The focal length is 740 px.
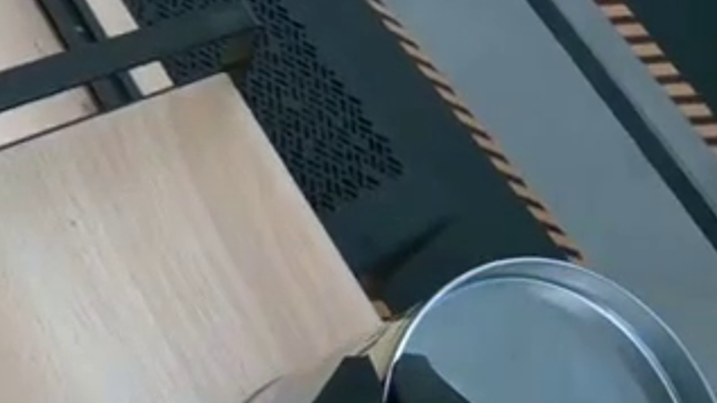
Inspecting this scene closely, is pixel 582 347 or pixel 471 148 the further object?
pixel 471 148

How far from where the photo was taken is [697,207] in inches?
67.34

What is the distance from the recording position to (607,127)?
5.666 feet

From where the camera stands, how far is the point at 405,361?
4.03 inches

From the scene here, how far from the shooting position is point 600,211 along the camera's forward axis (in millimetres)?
1607

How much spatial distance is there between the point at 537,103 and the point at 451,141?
0.292m

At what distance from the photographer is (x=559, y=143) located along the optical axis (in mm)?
1657

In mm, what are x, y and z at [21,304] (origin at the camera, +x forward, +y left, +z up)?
(189, 91, -28)

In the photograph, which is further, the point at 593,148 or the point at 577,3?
the point at 577,3

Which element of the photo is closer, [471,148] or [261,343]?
[261,343]

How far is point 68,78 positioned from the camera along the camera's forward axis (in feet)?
0.623

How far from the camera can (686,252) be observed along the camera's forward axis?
5.371ft

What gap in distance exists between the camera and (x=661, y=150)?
1.753 m

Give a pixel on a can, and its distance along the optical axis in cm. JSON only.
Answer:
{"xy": [559, 399], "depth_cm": 13.4}

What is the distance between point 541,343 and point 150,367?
0.356ft

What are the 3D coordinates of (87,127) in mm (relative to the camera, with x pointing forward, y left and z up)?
(221, 84, 22)

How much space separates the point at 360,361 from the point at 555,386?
0.050 meters

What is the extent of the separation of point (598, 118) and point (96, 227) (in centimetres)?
165.4
